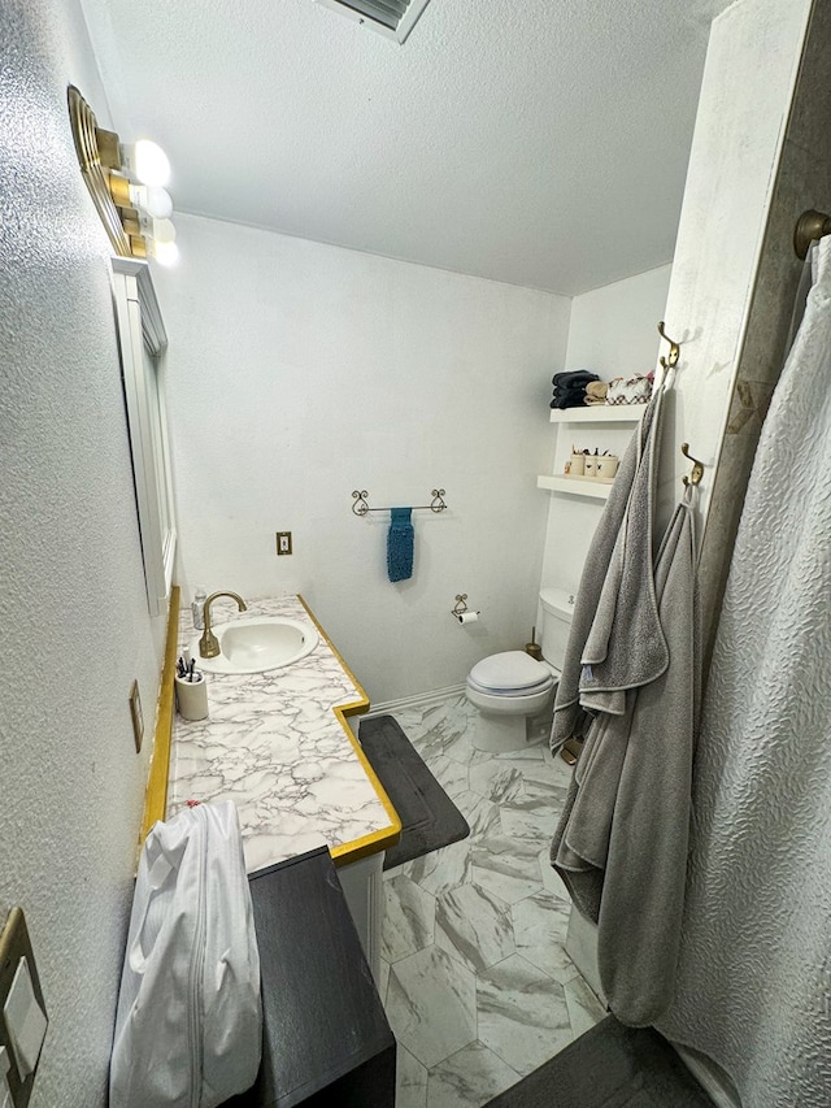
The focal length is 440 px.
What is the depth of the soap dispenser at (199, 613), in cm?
178.1
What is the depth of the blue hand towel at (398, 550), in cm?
232.6
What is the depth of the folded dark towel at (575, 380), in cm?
228.1
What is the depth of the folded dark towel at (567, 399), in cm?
229.9
